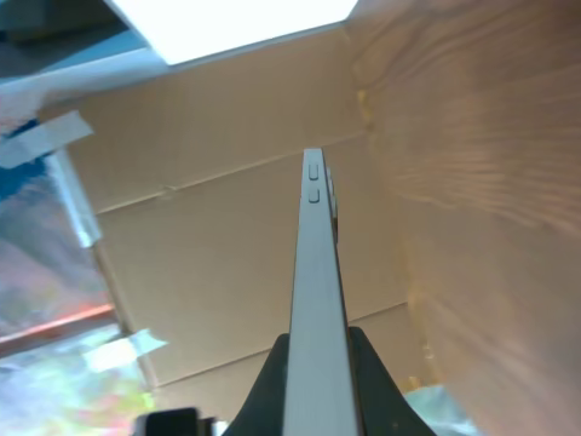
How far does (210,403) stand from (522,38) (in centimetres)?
85.7

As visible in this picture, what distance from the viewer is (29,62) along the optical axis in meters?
0.716

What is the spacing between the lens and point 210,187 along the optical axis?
784 mm

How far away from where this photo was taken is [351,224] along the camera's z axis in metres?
0.828

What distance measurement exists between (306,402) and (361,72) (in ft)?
2.483

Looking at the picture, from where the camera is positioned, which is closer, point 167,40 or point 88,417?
point 167,40

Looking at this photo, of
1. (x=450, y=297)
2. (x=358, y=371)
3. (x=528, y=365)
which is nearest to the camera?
(x=358, y=371)

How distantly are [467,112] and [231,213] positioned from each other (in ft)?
1.631

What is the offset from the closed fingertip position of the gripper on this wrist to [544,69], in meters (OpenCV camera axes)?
(0.202, -0.155, 0.211)

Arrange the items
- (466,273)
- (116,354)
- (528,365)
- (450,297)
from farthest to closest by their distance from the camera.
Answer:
(116,354), (450,297), (466,273), (528,365)

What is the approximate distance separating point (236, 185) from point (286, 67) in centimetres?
25.1

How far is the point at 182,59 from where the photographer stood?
2.429 ft

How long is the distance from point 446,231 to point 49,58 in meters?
0.748

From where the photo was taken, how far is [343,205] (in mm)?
819

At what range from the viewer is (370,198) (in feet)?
2.696

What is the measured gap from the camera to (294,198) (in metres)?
0.807

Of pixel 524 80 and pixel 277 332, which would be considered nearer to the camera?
pixel 524 80

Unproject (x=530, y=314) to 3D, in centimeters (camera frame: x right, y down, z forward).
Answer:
(27.0, 10.8, 42.7)

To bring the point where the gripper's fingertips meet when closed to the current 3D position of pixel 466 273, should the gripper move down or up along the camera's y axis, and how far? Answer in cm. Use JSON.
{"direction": "down", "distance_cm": 4.5}

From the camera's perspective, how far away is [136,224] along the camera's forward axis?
0.781 meters

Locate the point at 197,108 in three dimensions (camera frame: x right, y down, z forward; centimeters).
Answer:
(-17.6, -21.0, 75.8)

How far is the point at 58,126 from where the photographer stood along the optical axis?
0.738 metres

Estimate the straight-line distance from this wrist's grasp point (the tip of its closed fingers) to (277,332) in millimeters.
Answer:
785

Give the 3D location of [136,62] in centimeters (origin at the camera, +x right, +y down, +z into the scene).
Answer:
(-28.4, -28.7, 73.2)

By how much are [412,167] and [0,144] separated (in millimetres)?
738

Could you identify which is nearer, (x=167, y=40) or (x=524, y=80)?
(x=524, y=80)

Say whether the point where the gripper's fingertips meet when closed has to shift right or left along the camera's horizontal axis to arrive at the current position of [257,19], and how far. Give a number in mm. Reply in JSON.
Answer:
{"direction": "left", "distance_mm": 60}
